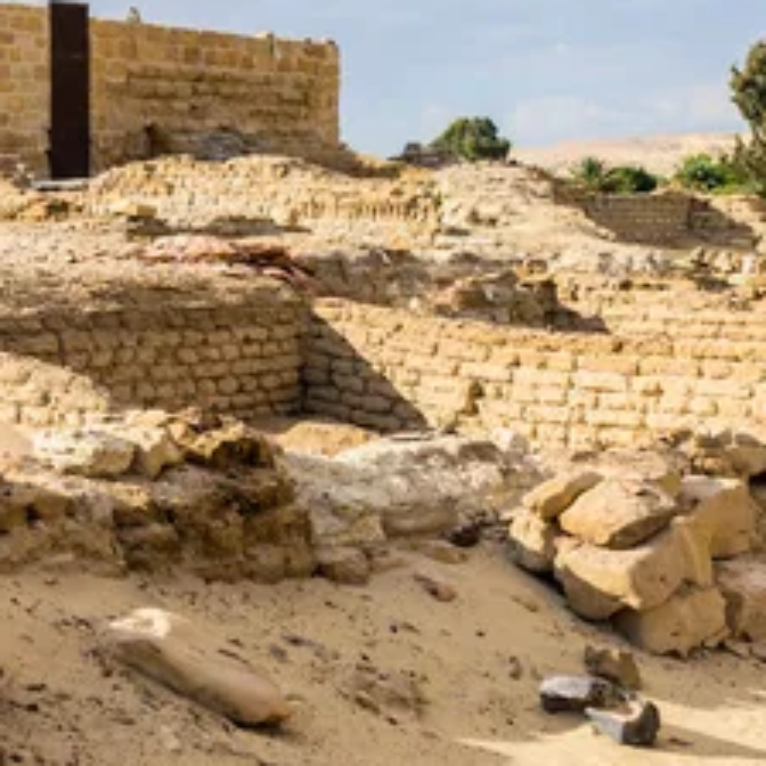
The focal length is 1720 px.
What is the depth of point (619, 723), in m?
5.625
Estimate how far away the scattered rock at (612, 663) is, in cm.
609.0
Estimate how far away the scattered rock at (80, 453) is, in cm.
624.6
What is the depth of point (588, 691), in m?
5.805
